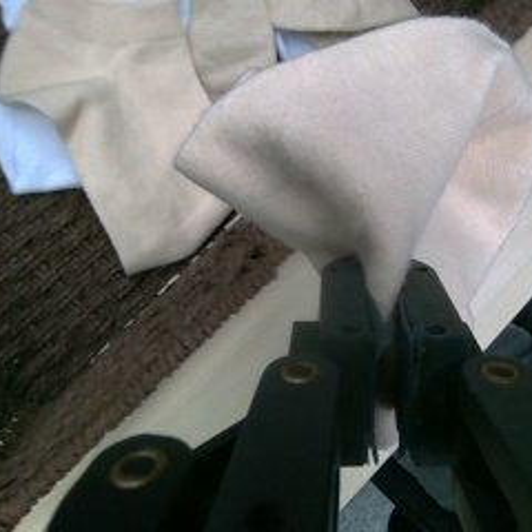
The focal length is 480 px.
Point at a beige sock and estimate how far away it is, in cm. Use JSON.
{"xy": [231, 41], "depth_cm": 25.4}
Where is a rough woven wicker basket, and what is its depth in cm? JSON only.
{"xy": [9, 326], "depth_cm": 25.5}
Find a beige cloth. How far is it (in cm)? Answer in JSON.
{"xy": [364, 149], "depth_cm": 9.4}
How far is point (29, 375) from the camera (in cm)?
25.9
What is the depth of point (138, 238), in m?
0.24
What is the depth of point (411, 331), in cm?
8.4
